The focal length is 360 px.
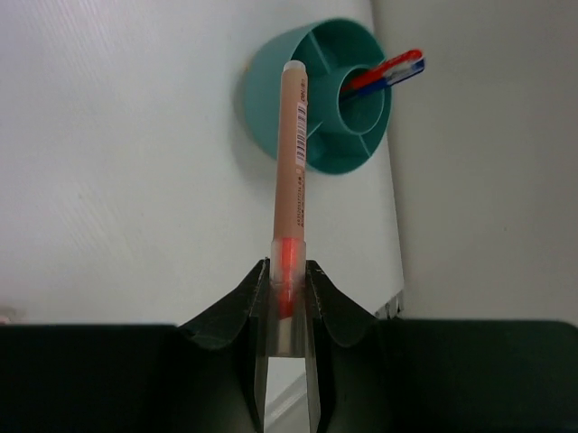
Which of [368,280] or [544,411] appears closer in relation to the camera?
[544,411]

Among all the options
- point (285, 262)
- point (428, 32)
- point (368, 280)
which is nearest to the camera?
point (285, 262)

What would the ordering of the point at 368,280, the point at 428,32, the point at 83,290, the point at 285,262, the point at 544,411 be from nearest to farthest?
the point at 544,411 < the point at 285,262 < the point at 83,290 < the point at 428,32 < the point at 368,280

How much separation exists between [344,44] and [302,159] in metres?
0.270

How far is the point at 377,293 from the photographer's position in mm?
625

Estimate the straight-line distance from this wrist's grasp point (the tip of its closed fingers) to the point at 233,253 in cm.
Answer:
28.7

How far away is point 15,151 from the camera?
28.2 cm

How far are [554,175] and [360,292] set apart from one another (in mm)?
321

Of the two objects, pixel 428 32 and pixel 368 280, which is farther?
pixel 368 280

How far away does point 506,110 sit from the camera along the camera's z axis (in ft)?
1.298

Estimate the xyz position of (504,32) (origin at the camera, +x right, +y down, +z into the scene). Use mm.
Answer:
(226, -189, 364)

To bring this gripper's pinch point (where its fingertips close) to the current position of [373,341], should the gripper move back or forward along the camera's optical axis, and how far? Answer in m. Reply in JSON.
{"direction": "back", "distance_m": 0.112}

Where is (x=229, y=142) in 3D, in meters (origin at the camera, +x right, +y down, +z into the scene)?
(-0.061, -0.079, 0.390)

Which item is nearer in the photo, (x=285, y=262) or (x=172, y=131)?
(x=285, y=262)

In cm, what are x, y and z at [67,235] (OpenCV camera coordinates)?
(-19.7, 1.9, 31.9)

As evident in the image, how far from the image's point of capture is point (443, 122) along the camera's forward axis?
46.6 cm

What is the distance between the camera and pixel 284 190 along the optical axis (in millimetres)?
132

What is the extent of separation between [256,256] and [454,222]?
30.0cm

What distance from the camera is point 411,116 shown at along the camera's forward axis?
1.649ft

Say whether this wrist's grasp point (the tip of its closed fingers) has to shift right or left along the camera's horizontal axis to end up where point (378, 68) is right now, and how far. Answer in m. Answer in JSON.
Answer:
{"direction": "right", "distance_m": 0.082}

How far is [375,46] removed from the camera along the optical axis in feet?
1.162

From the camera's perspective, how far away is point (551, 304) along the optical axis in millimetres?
456

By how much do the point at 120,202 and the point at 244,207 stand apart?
137mm

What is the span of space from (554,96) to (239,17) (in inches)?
12.91

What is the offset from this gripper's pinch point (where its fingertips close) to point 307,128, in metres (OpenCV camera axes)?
(0.021, -0.104, 0.192)

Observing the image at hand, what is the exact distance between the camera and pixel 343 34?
13.59 inches

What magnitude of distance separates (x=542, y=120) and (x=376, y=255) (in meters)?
0.304
